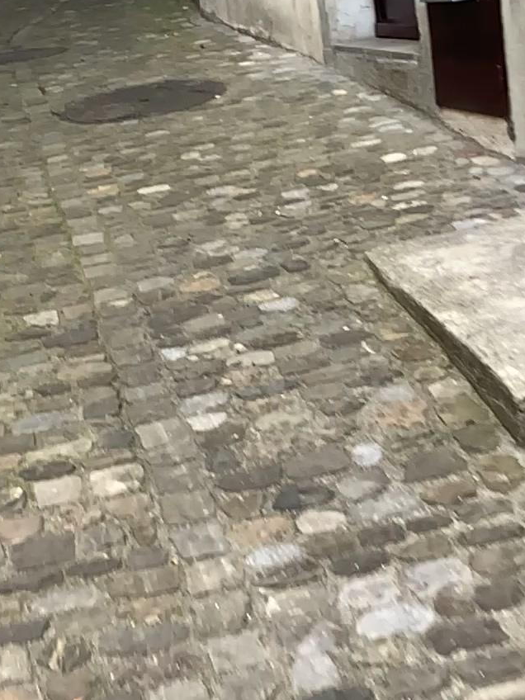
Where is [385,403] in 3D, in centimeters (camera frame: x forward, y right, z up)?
(258, 24, -11)

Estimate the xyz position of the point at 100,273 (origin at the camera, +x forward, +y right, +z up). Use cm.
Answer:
(353, -43, 20)

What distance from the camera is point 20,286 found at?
3.54m

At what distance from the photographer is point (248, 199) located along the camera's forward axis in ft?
13.0

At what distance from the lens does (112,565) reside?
7.26ft

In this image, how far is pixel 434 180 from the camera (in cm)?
384

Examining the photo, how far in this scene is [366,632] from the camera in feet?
6.46

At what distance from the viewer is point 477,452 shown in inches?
93.3

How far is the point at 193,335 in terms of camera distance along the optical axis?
3027 mm

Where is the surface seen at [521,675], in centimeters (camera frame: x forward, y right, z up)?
(184, 36, -46)

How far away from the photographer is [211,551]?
221 centimetres

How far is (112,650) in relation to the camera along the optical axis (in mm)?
1997
